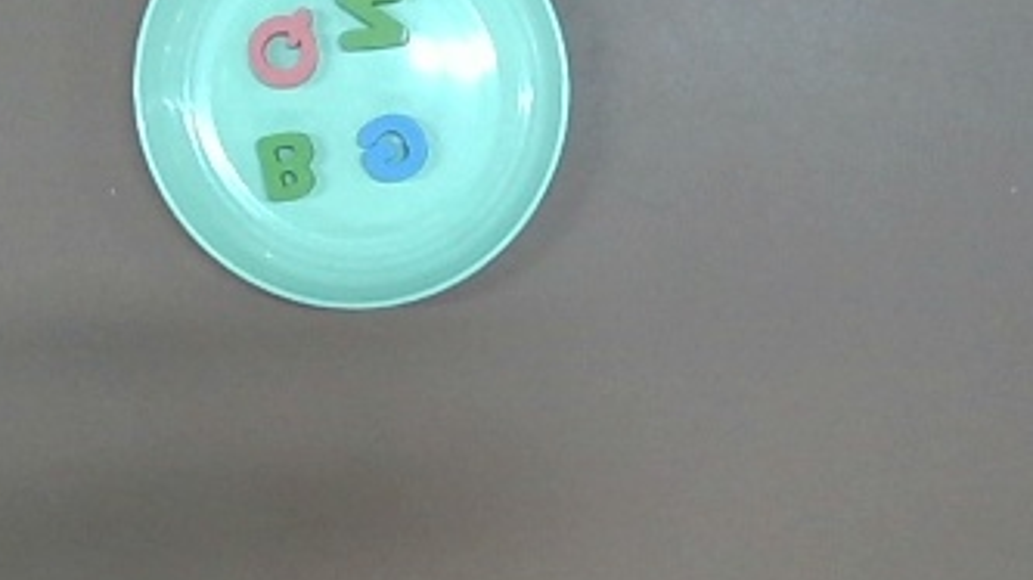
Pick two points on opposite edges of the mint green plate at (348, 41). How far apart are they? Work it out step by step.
Actual size ≈ 19.7 cm
Opposite edges: (134, 88), (566, 88)
Size in pixels = 566 - 134 = 432 px
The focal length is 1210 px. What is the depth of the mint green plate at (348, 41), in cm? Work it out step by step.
Distance from the camera = focal length * actual size / size in pixels = 1210 * 19.7 / 432 = 55.2 cm
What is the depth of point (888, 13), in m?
0.560
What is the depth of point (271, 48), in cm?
56.3
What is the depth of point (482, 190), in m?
0.566
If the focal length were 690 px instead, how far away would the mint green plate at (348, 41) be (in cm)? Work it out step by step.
Distance from the camera = focal length * actual size / size in pixels = 690 * 19.7 / 432 = 31.5 cm
